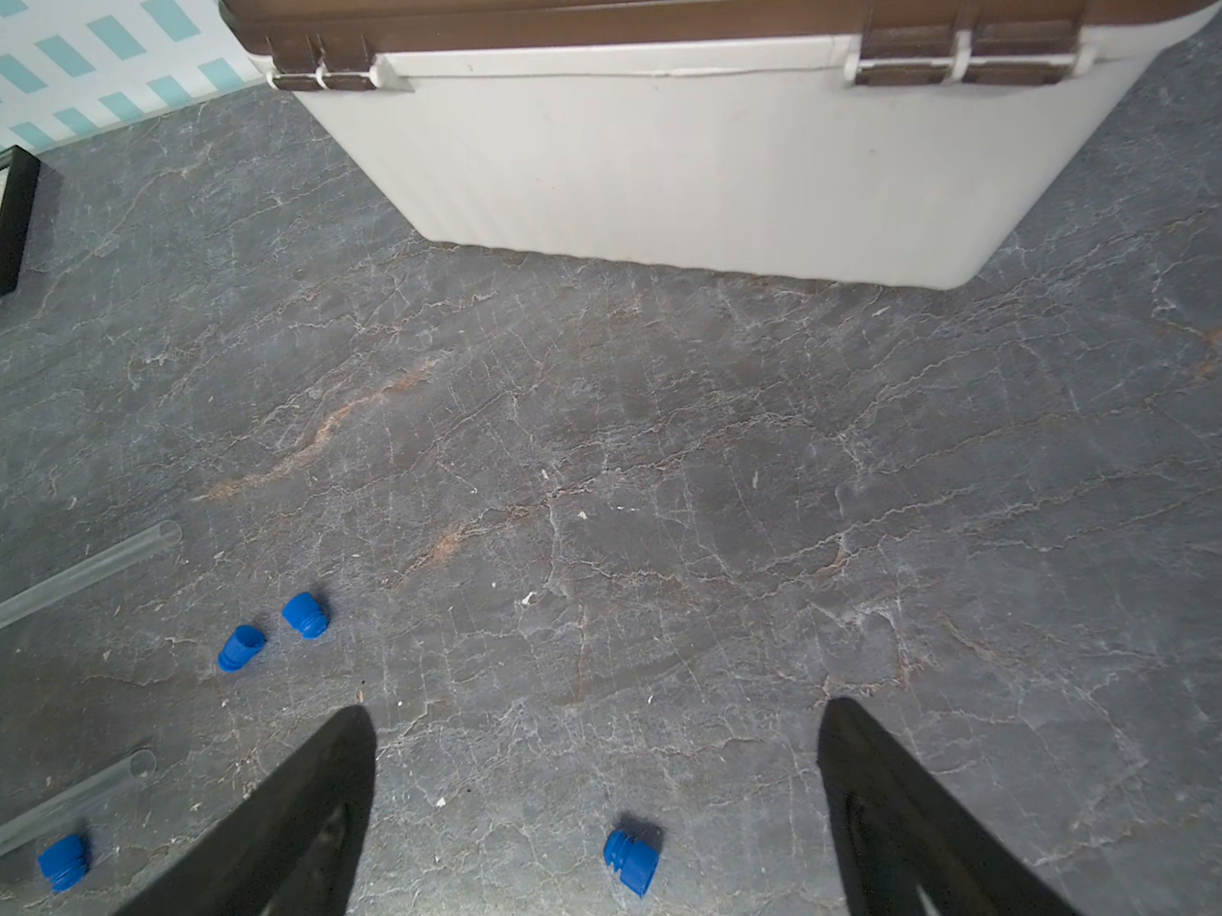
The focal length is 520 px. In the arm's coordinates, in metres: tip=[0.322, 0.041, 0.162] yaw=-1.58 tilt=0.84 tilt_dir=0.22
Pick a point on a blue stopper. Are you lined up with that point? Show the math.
Blue stopper: pixel (630, 855)
Where the gripper would land if lowered vertically: (678, 694)
Error right in the image ≈ -0.021 m
Error up in the image ≈ -0.056 m
Image right, in the arm's axes = (cos(yaw), sin(yaw)) = (cos(-1.58), sin(-1.58)) = (-0.009, -1.000)
Image up, in the arm's axes = (-sin(yaw), cos(yaw)) = (1.000, -0.009)
Move = error right × image right + error up × image up = -0.021 × (-0.009, -1.000) + (-0.056) × (1.000, -0.009) = (-0.056, 0.022) m
Goal = tip + move = (0.322, 0.041) + (-0.056, 0.022) = (0.266, 0.063) m
Distance to move = √((-0.056)² + 0.022²) = 0.060 m
Lined up (within 0.02 m)? 0.060 ≥ 0.02, so no
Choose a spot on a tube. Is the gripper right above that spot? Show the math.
Tube: pixel (164, 534)
Where the gripper would land if lowered vertically: (678, 694)
Error right in the image ≈ -0.315 m
Error up in the image ≈ 0.080 m
Image right, in the arm's axes = (cos(yaw), sin(yaw)) = (cos(-1.58), sin(-1.58)) = (-0.009, -1.000)
Image up, in the arm's axes = (-sin(yaw), cos(yaw)) = (1.000, -0.009)
Move = error right × image right + error up × image up = -0.315 × (-0.009, -1.000) + 0.080 × (1.000, -0.009) = (0.083, 0.314) m
Goal = tip + move = (0.322, 0.041) + (0.083, 0.314) = (0.405, 0.355) m
Distance to move = √(0.083² + 0.314²) = 0.325 m
Lined up (within 0.02 m)? 0.325 ≥ 0.02, so no
